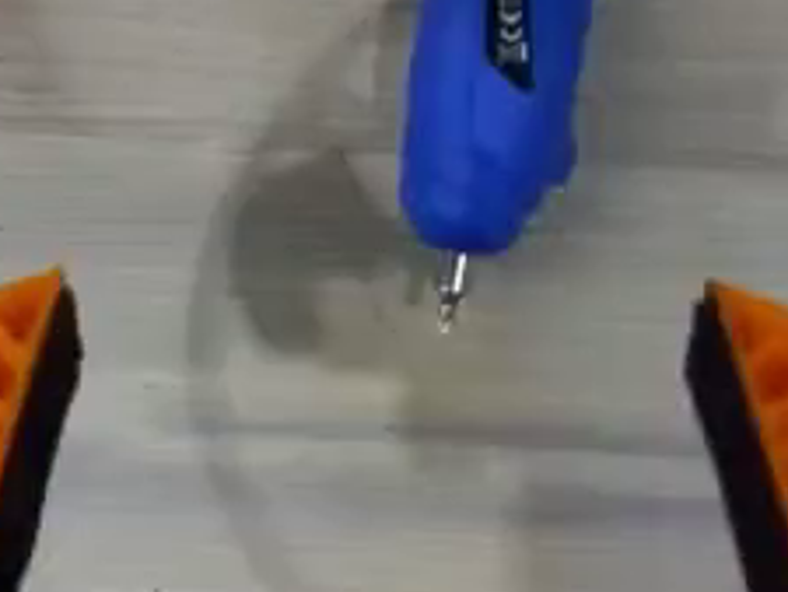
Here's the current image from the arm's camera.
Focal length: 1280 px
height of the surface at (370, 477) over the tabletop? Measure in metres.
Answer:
0.000 metres
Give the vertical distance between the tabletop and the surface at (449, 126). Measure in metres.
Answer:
0.043 metres
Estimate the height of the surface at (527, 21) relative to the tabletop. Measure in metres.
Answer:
0.043 metres
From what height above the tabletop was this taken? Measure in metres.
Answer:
0.385 metres
